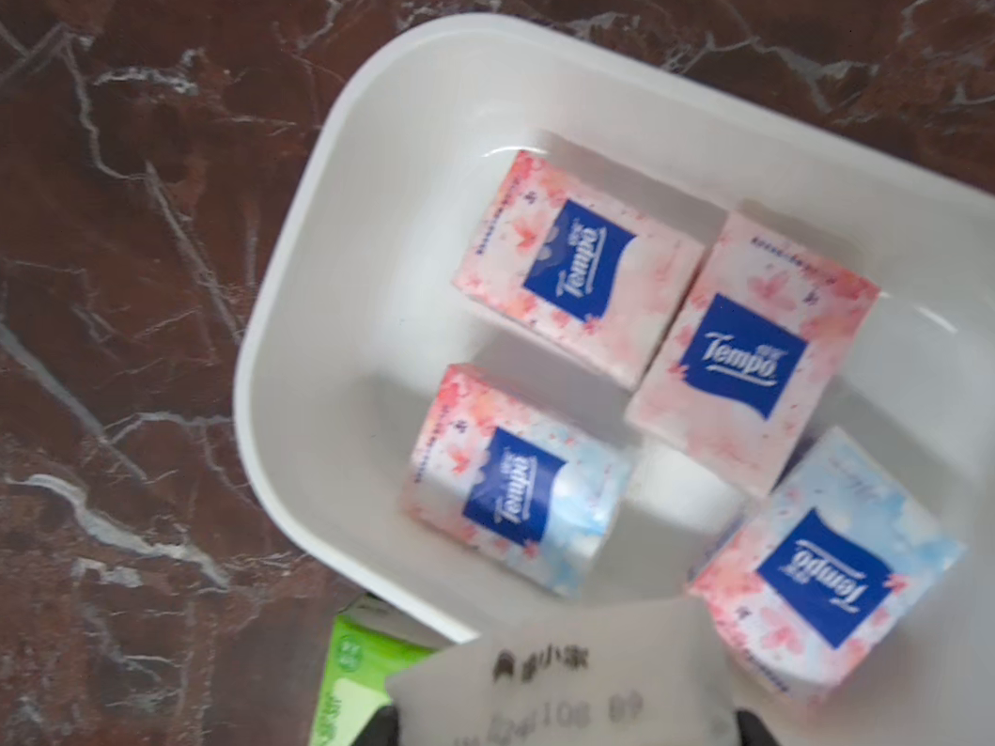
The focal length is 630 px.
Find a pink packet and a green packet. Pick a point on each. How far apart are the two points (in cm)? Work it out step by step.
Pink packet: at (766, 326), depth ≈ 20.3 cm
Green packet: at (384, 643), depth ≈ 23.2 cm
Difference across the image ≈ 16.8 cm
Depth difference = 23.2 - 20.3 = 2.9 cm
Distance = √(difference across the image² + depth difference²) = √(16.8² + 2.9²) = 17.0 cm
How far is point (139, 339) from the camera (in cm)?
28.6
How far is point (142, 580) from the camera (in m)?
0.283
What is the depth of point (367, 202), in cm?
22.0
